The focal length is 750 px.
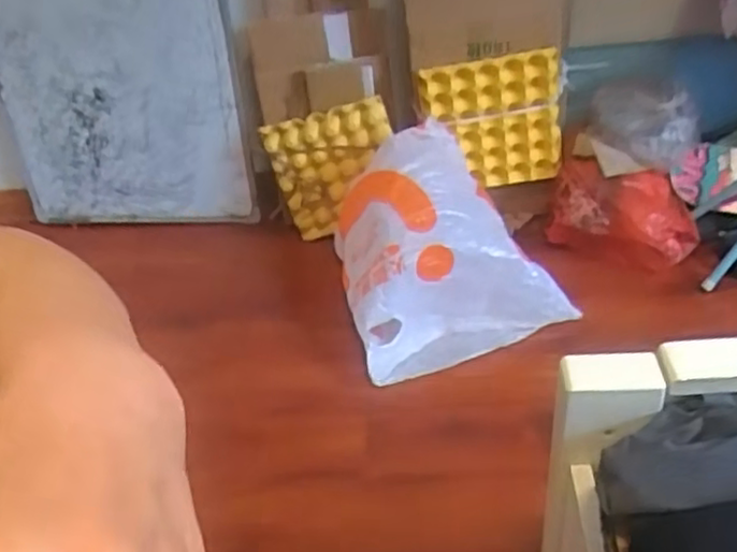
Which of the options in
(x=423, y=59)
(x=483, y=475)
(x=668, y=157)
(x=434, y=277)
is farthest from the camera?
(x=423, y=59)

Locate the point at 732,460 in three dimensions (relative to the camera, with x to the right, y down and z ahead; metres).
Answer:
(0.328, 0.166, 0.679)

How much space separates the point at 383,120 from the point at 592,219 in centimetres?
50.8

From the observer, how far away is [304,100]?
1710 mm

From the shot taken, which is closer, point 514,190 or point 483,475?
point 483,475

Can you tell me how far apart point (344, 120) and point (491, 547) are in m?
0.961

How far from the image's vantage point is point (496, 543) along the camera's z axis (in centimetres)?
112.0

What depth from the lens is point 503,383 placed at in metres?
1.445

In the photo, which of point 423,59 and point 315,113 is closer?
point 315,113

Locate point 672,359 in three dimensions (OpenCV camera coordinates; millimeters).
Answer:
(306, 84, 760)

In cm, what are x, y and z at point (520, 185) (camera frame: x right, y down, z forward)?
(34.0, -20.3, 168.5)

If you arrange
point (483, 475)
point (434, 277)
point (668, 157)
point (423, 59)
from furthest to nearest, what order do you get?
1. point (423, 59)
2. point (668, 157)
3. point (434, 277)
4. point (483, 475)

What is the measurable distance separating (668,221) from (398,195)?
0.582 metres

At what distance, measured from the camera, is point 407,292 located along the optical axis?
1.426 meters

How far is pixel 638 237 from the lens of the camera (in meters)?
1.585

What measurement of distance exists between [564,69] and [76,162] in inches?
43.50

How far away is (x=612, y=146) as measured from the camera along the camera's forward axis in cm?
162.7

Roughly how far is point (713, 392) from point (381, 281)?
0.766m

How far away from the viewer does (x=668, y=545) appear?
62.0 cm

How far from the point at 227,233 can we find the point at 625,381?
131.3 cm

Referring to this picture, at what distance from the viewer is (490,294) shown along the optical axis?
146.8cm

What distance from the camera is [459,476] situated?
4.168 ft
